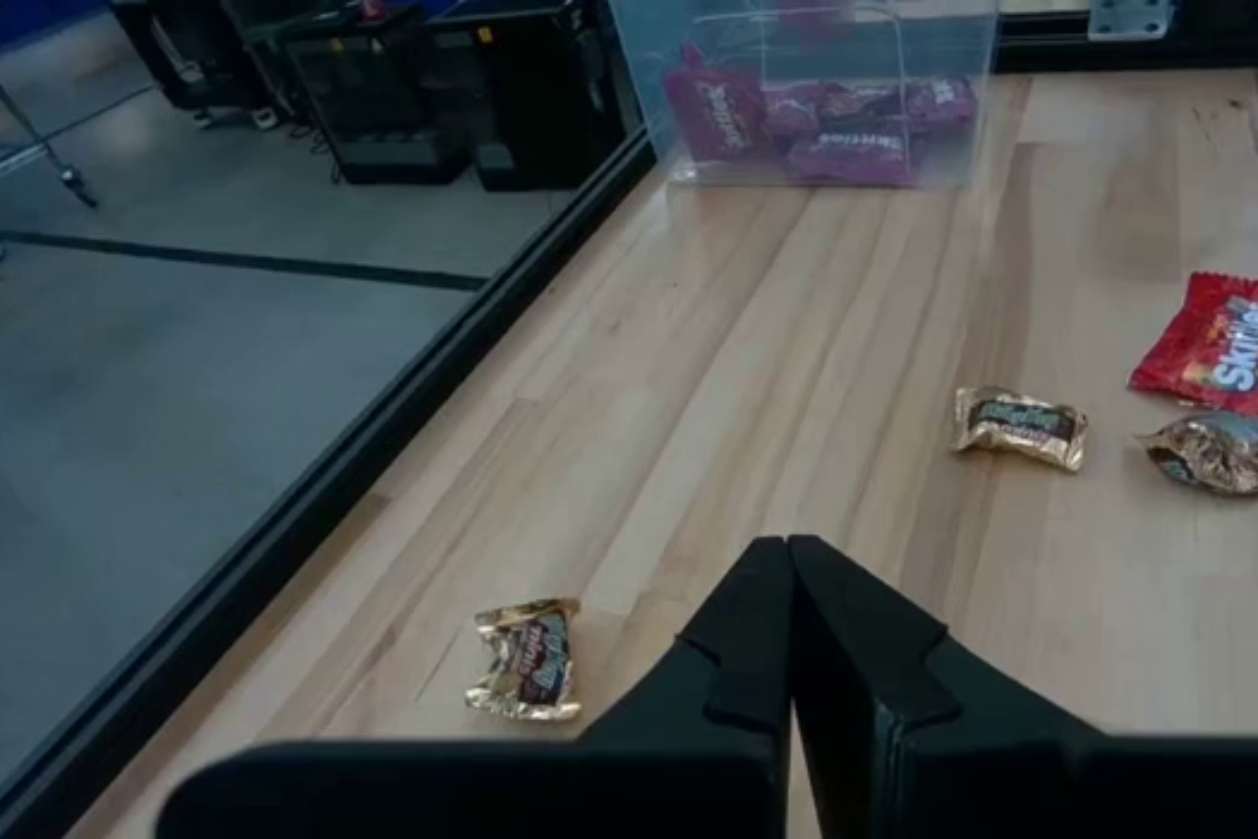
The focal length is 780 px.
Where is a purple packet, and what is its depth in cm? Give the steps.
Position in the image: (715, 94)
Endpoints: (709, 64), (723, 159)
Size in pixels = √((723 - 709)² + (159 - 64)²) = 96 px
Physical size ≈ 6.0 cm
Depth = focal length × physical size / size in pixels = 780 × 6.0 / 96 = 48.8 cm
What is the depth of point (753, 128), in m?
0.50
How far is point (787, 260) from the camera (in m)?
0.45
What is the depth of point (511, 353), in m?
0.43
